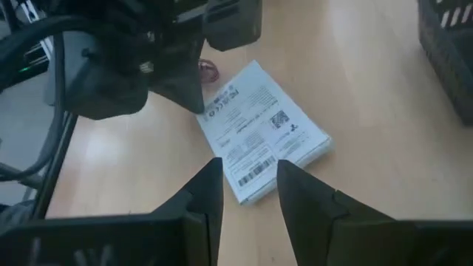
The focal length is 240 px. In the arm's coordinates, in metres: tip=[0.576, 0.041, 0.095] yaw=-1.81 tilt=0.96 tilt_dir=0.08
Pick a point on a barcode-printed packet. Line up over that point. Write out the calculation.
Barcode-printed packet: at (260, 131)
Spot straight below the gripper: (298, 213)
Offset right in the picture ≈ -0.021 m
Offset up in the picture ≈ 0.066 m
Picture right, in the arm's axes = (cos(yaw), sin(yaw)) = (cos(-1.81), sin(-1.81)) = (-0.237, -0.972)
Picture up, in the arm's axes = (-sin(yaw), cos(yaw)) = (0.972, -0.237)
Move = offset right × picture right + offset up × picture up = -0.021 × (-0.237, -0.972) + 0.066 × (0.972, -0.237) = (0.069, 0.005) m
Goal = tip + move = (0.576, 0.041) + (0.069, 0.005) = (0.645, 0.046) m
Length of the move = √(0.069² + 0.005²) = 0.069 m
Lined up before moving (within 0.02 m)? 0.069 ≥ 0.02, so no
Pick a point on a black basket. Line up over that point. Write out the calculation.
Black basket: at (437, 41)
Spot straight below the gripper: (298, 213)
Offset right in the picture ≈ 0.112 m
Offset up in the picture ≈ 0.094 m
Picture right, in the arm's axes = (cos(yaw), sin(yaw)) = (cos(-1.81), sin(-1.81)) = (-0.237, -0.972)
Picture up, in the arm's axes = (-sin(yaw), cos(yaw)) = (0.972, -0.237)
Move = offset right × picture right + offset up × picture up = 0.112 × (-0.237, -0.972) + 0.094 × (0.972, -0.237) = (0.065, -0.131) m
Goal = tip + move = (0.576, 0.041) + (0.065, -0.131) = (0.641, -0.090) m
Length of the move = √(0.065² + (-0.131)²) = 0.146 m
Lined up before moving (within 0.02 m)? 0.146 ≥ 0.02, so no
